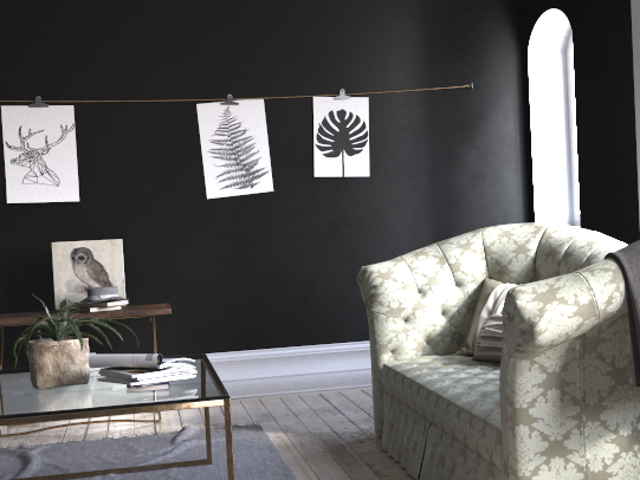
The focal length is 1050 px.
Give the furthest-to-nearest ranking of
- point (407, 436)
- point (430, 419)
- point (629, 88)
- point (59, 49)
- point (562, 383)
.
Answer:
point (59, 49) > point (629, 88) > point (407, 436) > point (430, 419) > point (562, 383)

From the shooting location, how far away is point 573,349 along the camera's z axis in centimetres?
349

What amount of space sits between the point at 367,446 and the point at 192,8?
11.3 ft

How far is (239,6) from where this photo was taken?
7.44 metres

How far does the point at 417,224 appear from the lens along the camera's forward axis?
7.66 metres

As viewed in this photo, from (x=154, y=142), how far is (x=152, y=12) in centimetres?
88

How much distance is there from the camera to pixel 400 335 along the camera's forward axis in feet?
18.7

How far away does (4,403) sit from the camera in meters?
4.06

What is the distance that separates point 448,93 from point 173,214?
2.17m

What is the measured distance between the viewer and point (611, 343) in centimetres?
352

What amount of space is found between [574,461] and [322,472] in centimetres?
174

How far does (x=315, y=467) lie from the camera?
511 cm

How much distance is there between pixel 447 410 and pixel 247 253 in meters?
3.35

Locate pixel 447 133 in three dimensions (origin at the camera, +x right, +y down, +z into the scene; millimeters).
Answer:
(941, -788, 7696)

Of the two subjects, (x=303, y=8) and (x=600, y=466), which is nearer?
(x=600, y=466)

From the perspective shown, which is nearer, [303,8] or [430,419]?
[430,419]

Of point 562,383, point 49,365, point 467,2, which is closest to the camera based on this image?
point 562,383

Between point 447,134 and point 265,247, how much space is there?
5.18ft

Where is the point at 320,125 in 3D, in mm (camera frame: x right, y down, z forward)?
(5, -810, 7522)

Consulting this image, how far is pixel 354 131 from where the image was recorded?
756cm

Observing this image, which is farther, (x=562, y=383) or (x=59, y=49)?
(x=59, y=49)

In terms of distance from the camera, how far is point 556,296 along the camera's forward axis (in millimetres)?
3325

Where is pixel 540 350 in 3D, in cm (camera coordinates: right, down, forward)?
(72, 36, 336)
